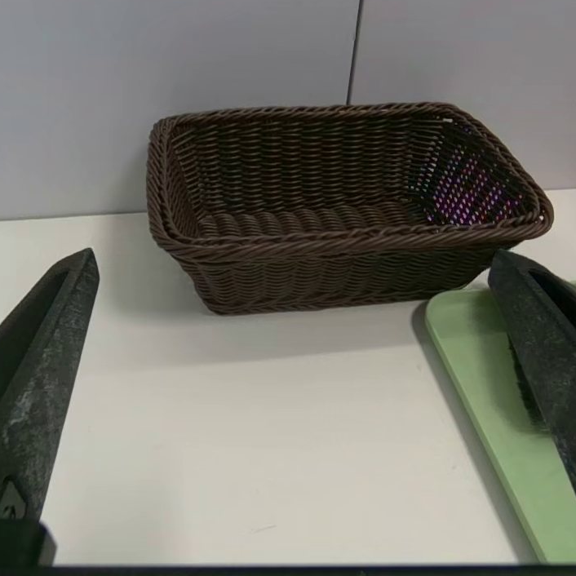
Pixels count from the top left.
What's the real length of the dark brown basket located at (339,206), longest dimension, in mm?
close to 296 mm
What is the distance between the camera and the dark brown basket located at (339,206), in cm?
Depth: 54.0 cm.
